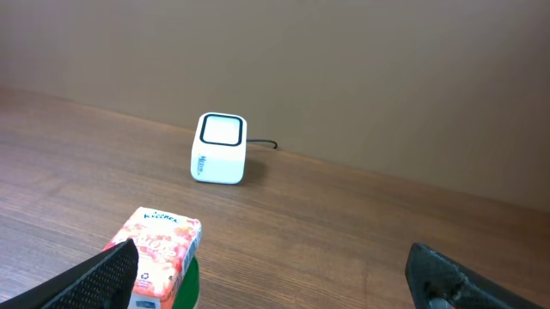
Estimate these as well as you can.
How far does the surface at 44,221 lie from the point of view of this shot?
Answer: 34.1cm
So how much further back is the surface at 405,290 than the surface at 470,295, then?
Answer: 26.4cm
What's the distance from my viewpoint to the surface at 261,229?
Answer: 38.9cm
